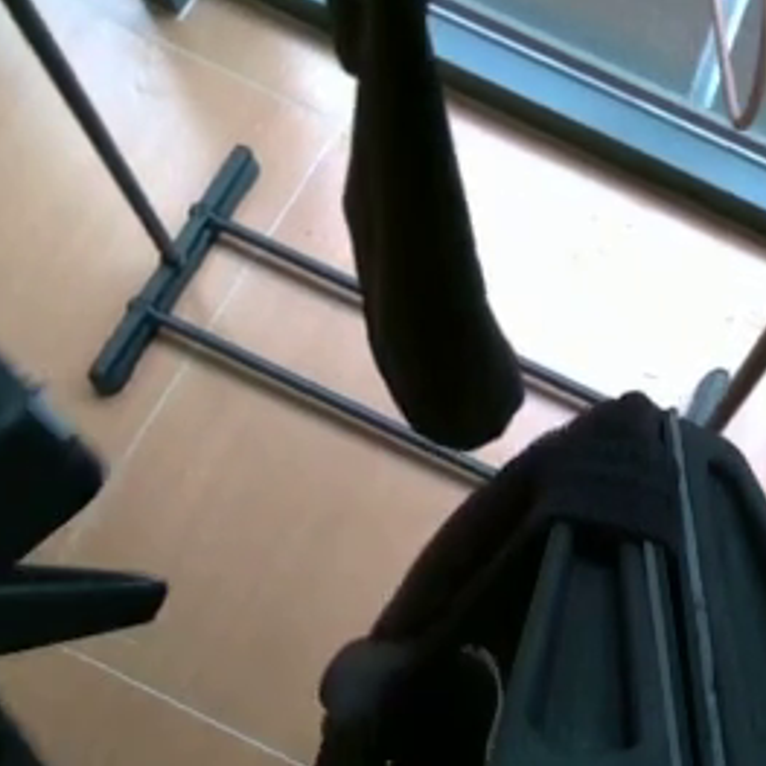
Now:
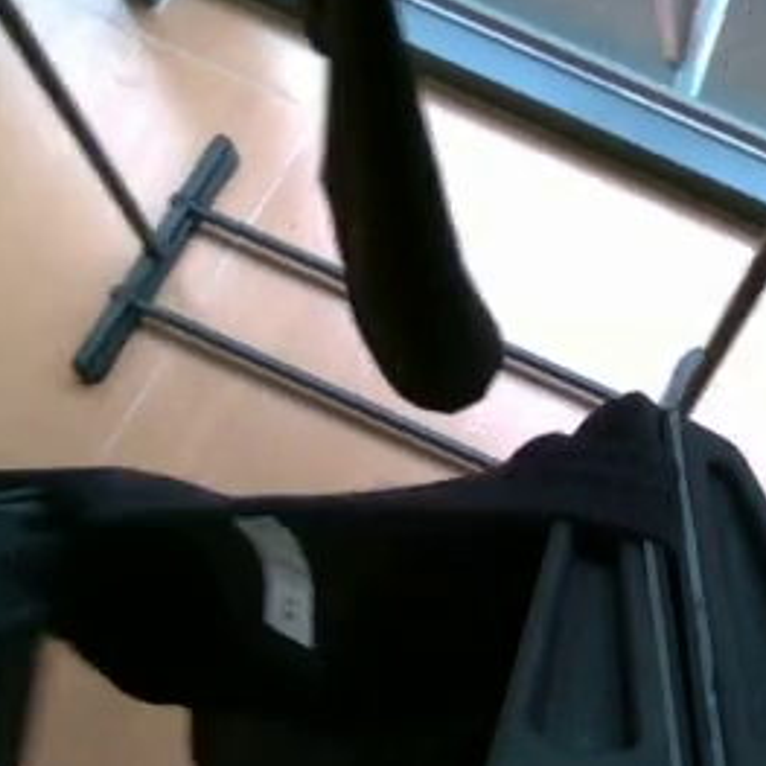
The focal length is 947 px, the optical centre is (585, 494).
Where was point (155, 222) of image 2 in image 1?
[174, 232]
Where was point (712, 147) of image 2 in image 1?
[734, 162]
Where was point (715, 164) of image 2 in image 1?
[735, 179]
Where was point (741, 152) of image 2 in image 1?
[762, 168]
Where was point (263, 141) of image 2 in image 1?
[284, 152]
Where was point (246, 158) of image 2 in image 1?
[266, 169]
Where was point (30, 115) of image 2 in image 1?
[51, 122]
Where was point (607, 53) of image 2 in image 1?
[632, 69]
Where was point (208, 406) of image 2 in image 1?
[224, 419]
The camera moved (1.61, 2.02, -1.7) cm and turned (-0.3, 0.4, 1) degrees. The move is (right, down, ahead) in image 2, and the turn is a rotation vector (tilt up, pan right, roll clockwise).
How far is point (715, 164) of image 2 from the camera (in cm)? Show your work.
Match in image 1: (735, 179)
Lens distortion: small
With the camera's turn undone = (735, 179) rotated by (0.3, -0.4, -1) degrees = (723, 171)
Shift in x = 723 - 715 = 8 px, too small to triangulate
Estimated depth ≈ 141.9 cm
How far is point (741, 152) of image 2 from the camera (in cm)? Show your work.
Match in image 1: (762, 168)
Lens distortion: small
With the camera's turn undone = (762, 168) rotated by (0.3, -0.4, -1) degrees = (750, 160)
Shift in x = 750 - 741 = 9 px, too small to triangulate
Estimated depth ≈ 142.7 cm
